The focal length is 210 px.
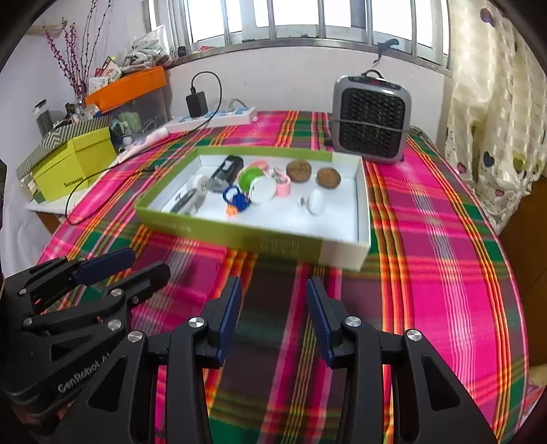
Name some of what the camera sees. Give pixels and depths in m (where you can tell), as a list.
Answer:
- white egg-shaped knob (316, 201): 0.212 m
- green-sided box (239, 239): 0.179 m
- orange tray (127, 85): 0.367 m
- green-and-white spool (256, 184): 0.215 m
- yellow-green box (73, 162)
- curtain (495, 102)

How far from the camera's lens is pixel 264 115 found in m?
0.489

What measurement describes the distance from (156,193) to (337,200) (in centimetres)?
21.8

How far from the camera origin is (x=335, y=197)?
0.771 ft

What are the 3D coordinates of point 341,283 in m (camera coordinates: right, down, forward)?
(0.057, 0.045, 0.162)

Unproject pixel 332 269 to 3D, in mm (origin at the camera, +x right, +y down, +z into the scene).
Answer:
(51, 35, 171)

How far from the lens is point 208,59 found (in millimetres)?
468

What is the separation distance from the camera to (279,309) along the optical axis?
0.500 feet

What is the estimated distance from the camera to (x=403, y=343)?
0.062 metres

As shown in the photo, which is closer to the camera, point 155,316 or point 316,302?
point 316,302

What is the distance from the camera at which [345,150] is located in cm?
28.5

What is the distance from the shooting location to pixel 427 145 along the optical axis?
360mm

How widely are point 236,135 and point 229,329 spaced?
15.53 inches

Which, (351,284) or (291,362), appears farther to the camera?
(351,284)

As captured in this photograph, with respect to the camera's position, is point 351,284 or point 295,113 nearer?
point 351,284

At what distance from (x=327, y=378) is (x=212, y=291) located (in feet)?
0.371

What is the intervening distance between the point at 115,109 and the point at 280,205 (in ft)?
2.030

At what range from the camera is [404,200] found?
0.226 metres
